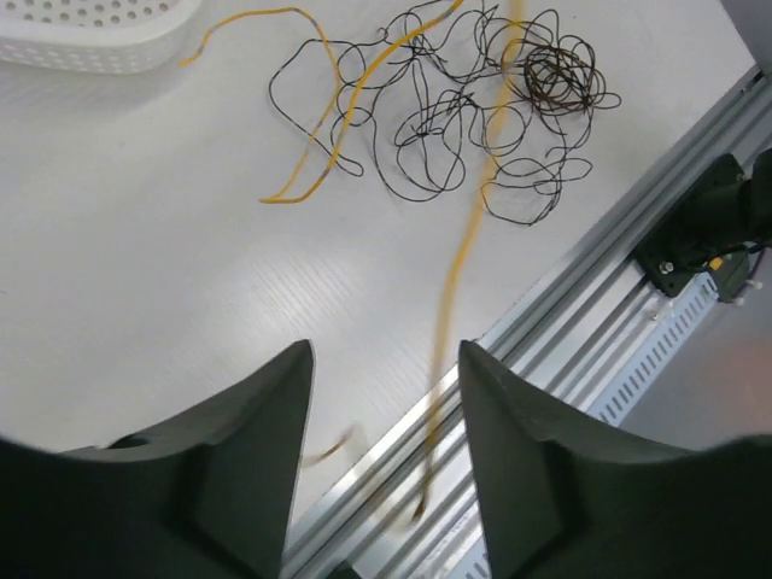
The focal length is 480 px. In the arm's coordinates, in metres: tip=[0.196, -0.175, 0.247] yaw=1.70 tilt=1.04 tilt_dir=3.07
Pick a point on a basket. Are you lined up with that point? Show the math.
Basket: at (113, 36)
Where the gripper would land if lowered straight down: (292, 353)
Offset right in the image ≈ -0.119 m
Offset up in the image ≈ 0.184 m
Image right, in the arm's axes = (cos(yaw), sin(yaw)) = (cos(1.70), sin(1.70)) = (-0.129, 0.992)
Image up, in the arm's axes = (-sin(yaw), cos(yaw)) = (-0.992, -0.129)
Move = offset right × image right + offset up × image up = -0.119 × (-0.129, 0.992) + 0.184 × (-0.992, -0.129) = (-0.167, -0.142) m
Target = tip + move = (0.196, -0.175) + (-0.167, -0.142) = (0.029, -0.317) m
Length of the move = √((-0.167)² + (-0.142)²) = 0.219 m
Lined up (within 0.02 m)? 0.219 ≥ 0.02, so no
